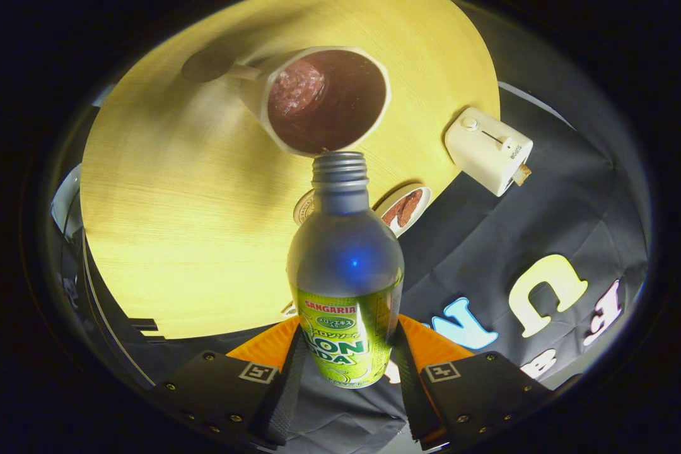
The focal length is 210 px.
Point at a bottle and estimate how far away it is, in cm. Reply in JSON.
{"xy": [343, 259], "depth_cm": 8.6}
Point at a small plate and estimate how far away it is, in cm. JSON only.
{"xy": [411, 188], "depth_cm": 43.9}
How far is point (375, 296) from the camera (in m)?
0.090
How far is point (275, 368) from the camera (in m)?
0.070
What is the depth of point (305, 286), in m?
0.091
